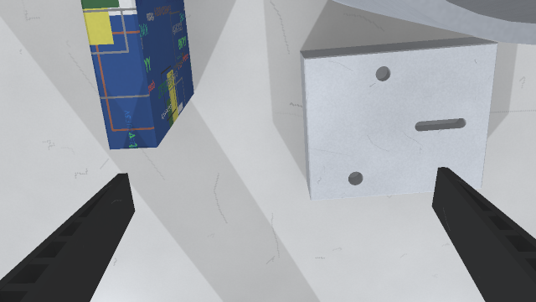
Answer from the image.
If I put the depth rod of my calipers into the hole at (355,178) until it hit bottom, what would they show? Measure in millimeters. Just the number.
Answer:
8
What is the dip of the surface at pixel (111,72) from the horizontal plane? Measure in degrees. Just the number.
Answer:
0
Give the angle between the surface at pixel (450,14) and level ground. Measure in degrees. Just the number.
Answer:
0
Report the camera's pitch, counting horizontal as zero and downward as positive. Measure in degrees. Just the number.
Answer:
69
